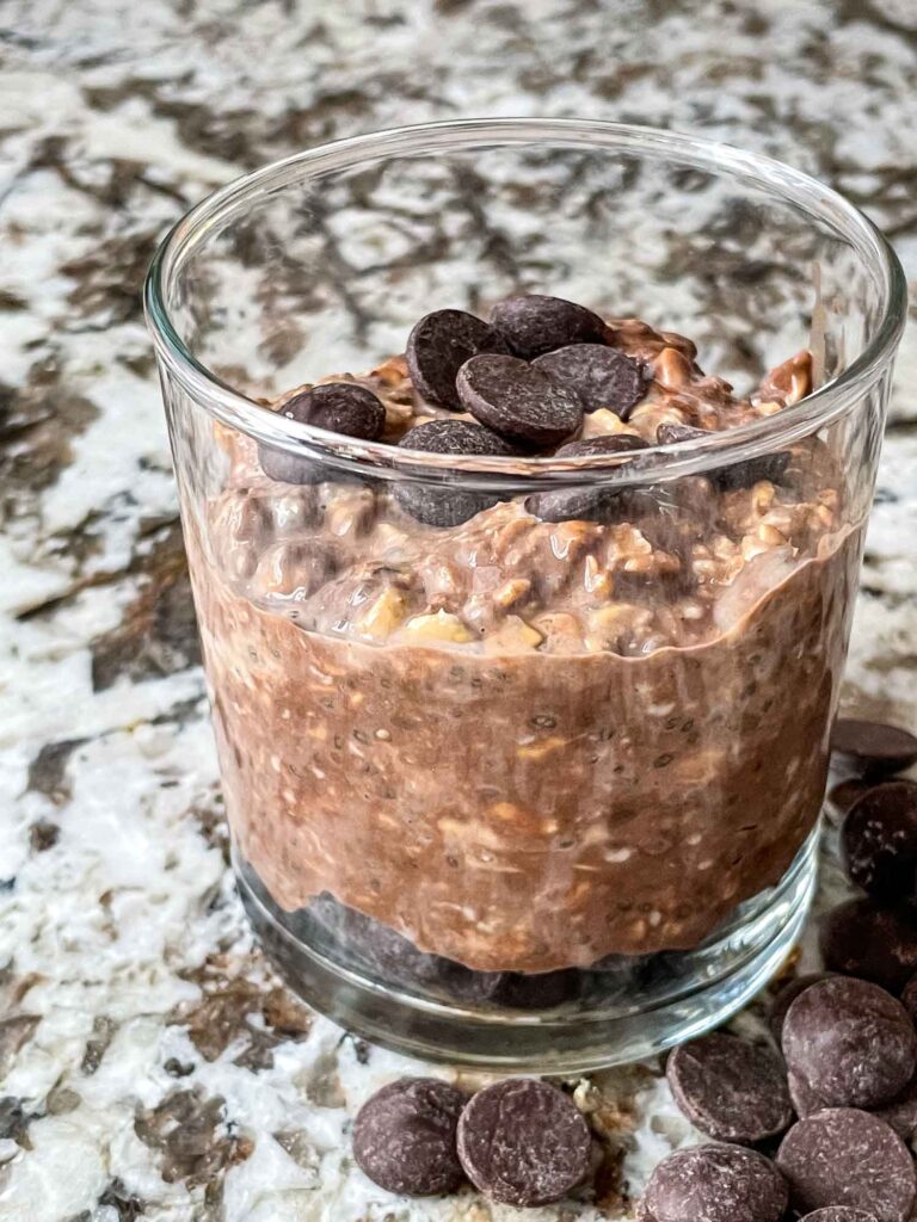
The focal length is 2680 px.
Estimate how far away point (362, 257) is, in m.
0.339
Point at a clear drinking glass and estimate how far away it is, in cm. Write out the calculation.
Pixel: (506, 647)
Opposite edges: (521, 118), (528, 1065)
Apparent size = √((528 - 521)² + (1065 - 118)²) = 947 px
Real size ≈ 10.1 cm
Distance from the camera = focal length × real size / apparent size = 2680 × 10.1 / 947 = 28.6 cm
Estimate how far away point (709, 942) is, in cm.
30.2
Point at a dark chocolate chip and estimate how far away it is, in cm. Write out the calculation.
Pixel: (733, 469)
Opposite edges: (656, 433), (780, 479)
Apparent size = √((780 - 656)² + (479 - 433)²) = 132 px
Real size ≈ 1.3 cm
Distance from the camera = focal length × real size / apparent size = 2680 × 1.3 / 132 = 26.4 cm
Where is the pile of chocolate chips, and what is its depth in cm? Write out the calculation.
Pixel: (494, 389)
Opposite edges: (259, 455), (641, 363)
Apparent size = √((641 - 259)² + (455 - 363)²) = 393 px
Real size ≈ 4.3 cm
Distance from the camera = focal length × real size / apparent size = 2680 × 4.3 / 393 = 29.3 cm
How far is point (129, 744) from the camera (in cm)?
35.8
